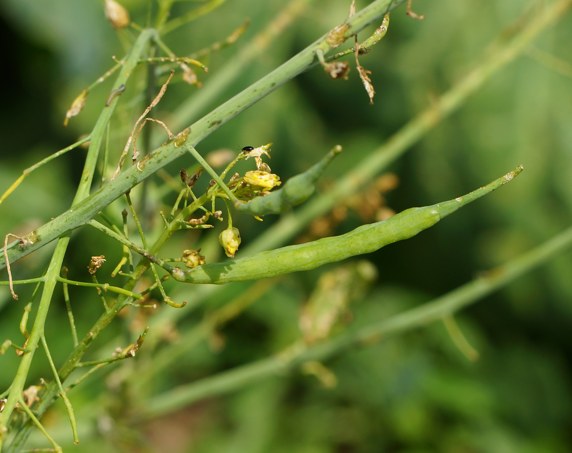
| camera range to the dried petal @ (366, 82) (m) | 0.13 |
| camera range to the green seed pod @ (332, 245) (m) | 0.14 |
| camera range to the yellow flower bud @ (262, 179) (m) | 0.14 |
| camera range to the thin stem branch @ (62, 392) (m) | 0.14 |
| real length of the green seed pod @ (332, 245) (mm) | 63 |
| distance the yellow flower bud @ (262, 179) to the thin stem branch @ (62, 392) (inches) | 2 |
